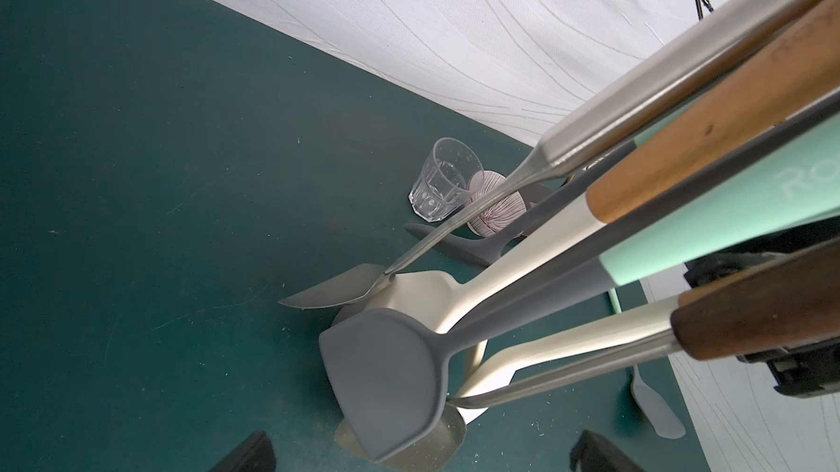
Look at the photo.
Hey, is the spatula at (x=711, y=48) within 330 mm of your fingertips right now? yes
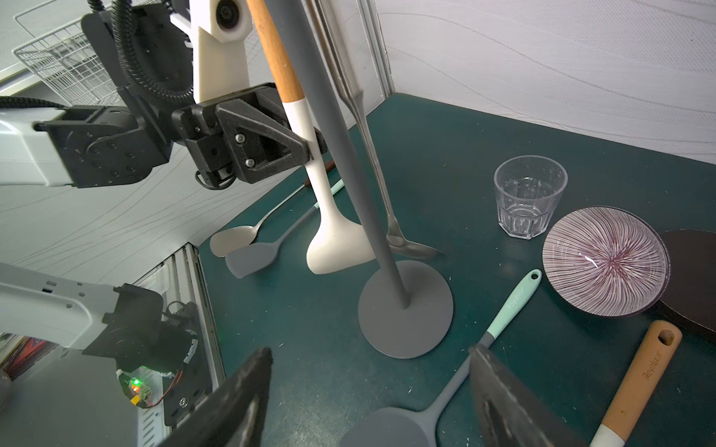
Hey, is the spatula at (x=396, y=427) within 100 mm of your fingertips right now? no
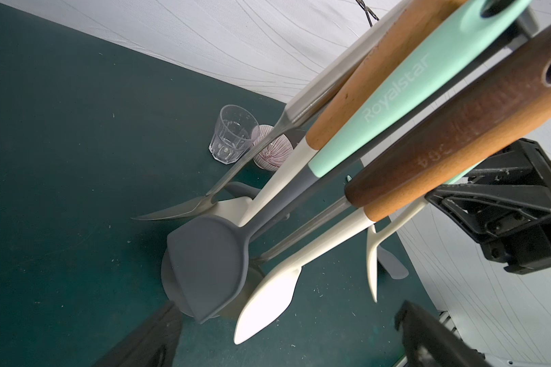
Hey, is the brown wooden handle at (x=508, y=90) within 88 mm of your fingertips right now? no
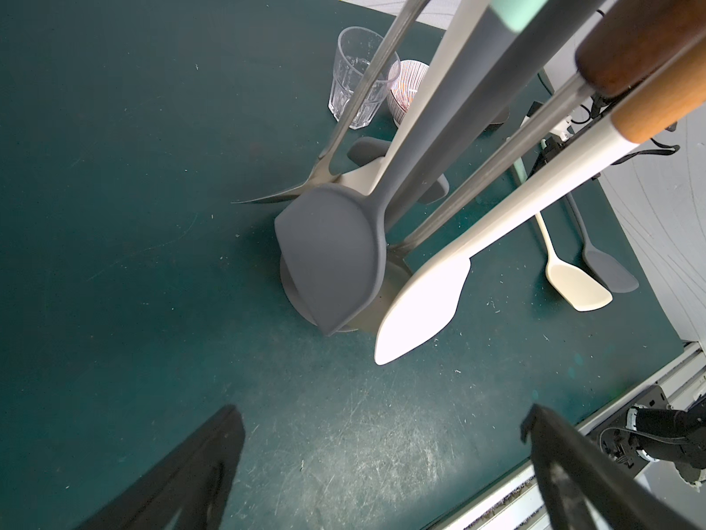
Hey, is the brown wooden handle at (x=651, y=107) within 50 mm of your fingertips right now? no
